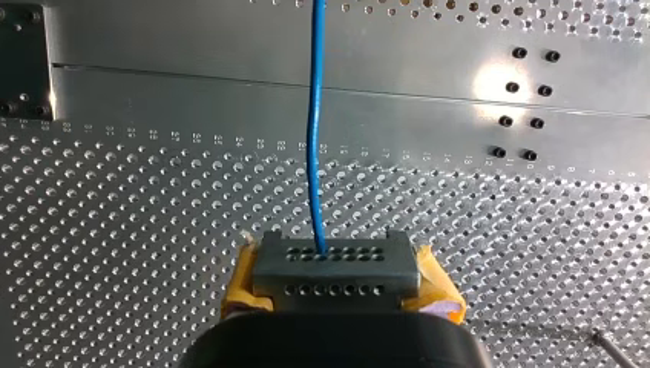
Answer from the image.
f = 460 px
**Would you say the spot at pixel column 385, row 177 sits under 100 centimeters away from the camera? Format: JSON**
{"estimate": true}

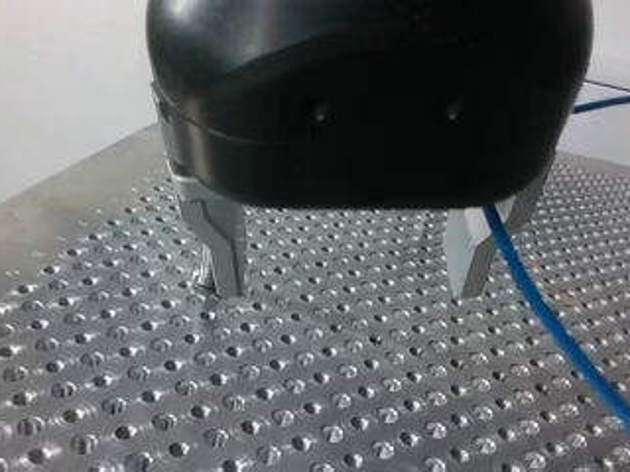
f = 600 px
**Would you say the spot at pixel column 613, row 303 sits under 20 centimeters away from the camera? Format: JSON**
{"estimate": false}

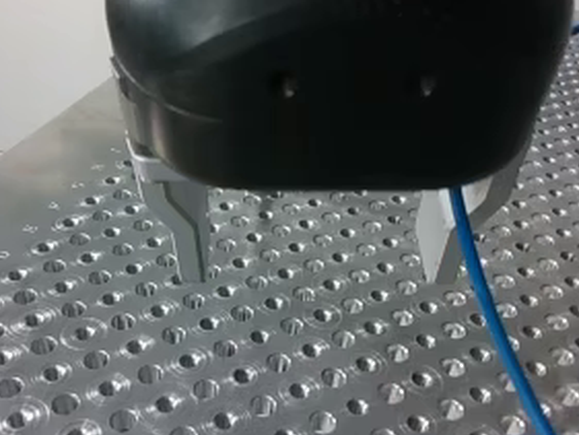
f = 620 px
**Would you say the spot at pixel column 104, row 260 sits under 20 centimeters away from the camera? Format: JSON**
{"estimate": false}

